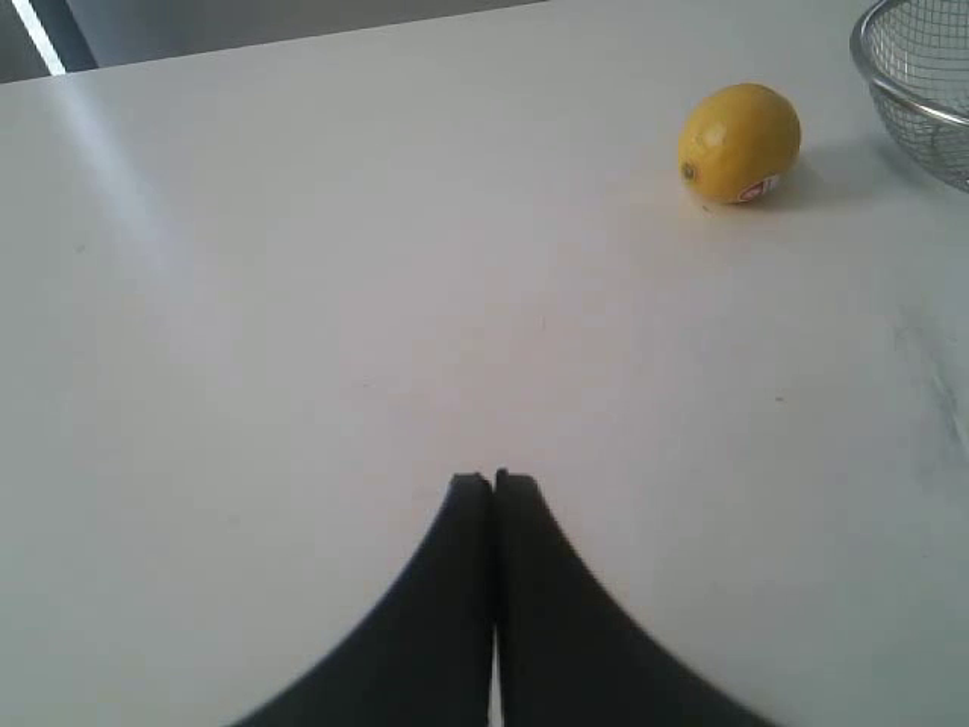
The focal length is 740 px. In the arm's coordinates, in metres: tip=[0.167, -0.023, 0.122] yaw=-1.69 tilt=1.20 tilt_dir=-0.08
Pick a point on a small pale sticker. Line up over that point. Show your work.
Small pale sticker: pixel (762, 190)
Where the gripper would land: below the image
Gap right in the image: about 0.132 m
Gap up in the image: about 0.266 m
Image right, in the arm's axes = (cos(yaw), sin(yaw)) = (cos(-1.69), sin(-1.69)) = (-0.119, -0.993)
Image up, in the arm's axes = (-sin(yaw), cos(yaw)) = (0.993, -0.119)
Move = gap right * image right + gap up * image up = 0.132 * (-0.119, -0.993) + 0.266 * (0.993, -0.119) = (0.248, -0.163) m
New position = tip + move = (0.167, -0.023) + (0.248, -0.163) = (0.415, -0.186) m
Distance to move = sqrt(0.248^2 + (-0.163)^2) = 0.297 m
Lined up before moving (within 0.02 m)? 0.297 >= 0.02, so no
